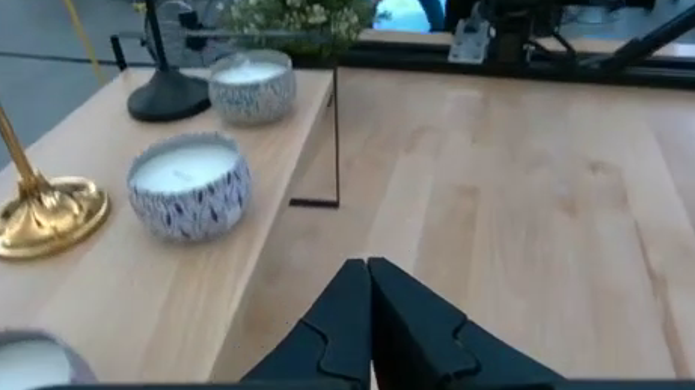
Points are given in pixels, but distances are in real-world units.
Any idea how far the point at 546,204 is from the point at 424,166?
0.133 metres

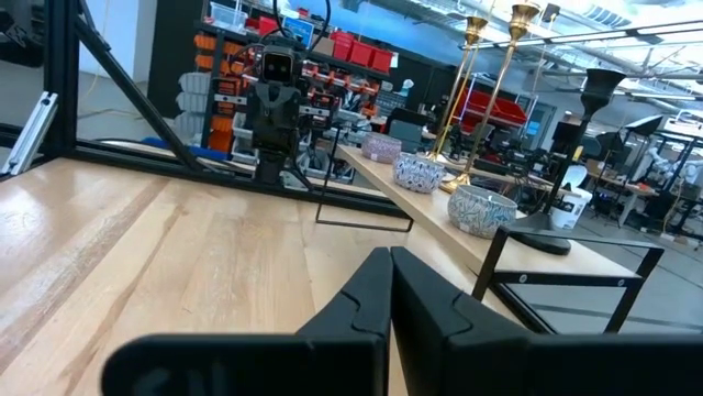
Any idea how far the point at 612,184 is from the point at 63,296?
6.056 metres

